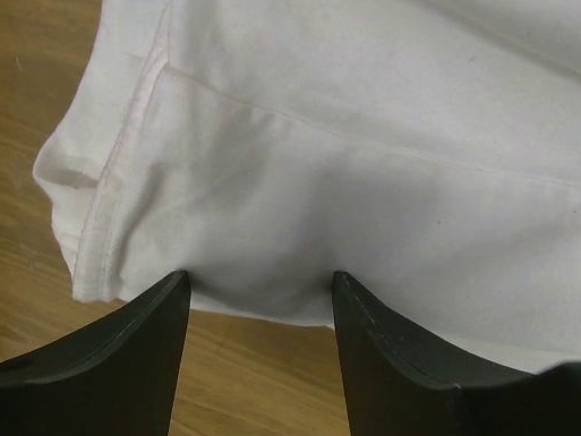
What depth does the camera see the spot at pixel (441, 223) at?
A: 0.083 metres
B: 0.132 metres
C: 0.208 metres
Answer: B
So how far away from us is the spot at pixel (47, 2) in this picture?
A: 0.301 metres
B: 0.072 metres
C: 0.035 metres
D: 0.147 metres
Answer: D
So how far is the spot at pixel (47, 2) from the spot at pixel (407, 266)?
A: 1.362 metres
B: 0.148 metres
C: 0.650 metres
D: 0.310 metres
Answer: B
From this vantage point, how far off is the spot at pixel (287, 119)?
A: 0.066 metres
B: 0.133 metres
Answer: B
